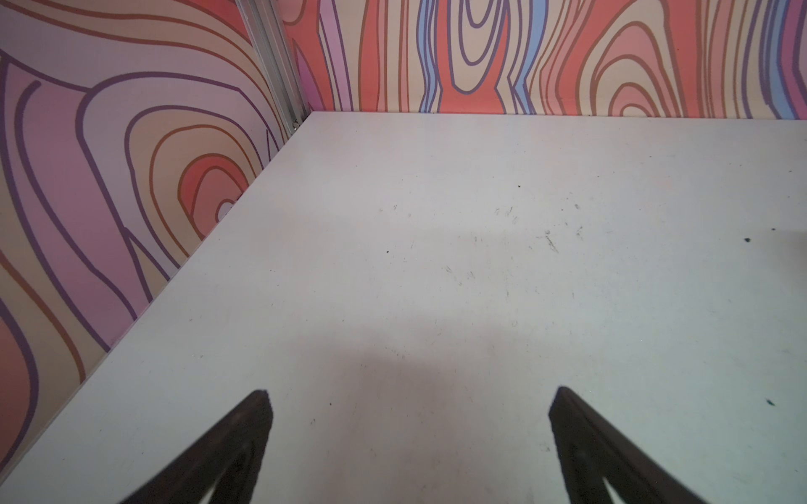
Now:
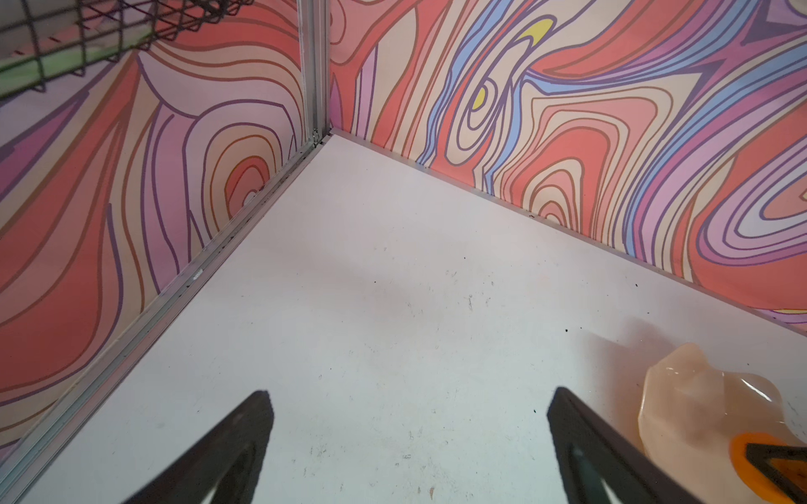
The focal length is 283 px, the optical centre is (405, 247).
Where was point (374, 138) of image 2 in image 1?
[363, 104]
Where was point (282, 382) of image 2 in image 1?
hidden
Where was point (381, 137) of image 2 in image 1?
[370, 98]
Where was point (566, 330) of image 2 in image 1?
[747, 240]
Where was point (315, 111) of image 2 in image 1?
[286, 96]
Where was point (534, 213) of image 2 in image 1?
[601, 115]
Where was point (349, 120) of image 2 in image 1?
[328, 94]
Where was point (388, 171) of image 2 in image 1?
[384, 125]
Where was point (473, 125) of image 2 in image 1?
[477, 19]
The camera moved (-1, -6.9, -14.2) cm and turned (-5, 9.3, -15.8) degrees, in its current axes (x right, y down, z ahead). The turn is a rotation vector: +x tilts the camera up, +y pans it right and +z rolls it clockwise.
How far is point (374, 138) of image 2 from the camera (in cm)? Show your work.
In image 1: (363, 104)
Lens distortion: small, but non-square pixels can throw off triangulation
Depth ≈ 55.2 cm
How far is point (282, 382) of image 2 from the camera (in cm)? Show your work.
In image 1: hidden, so can't triangulate
Depth ≈ 29.0 cm
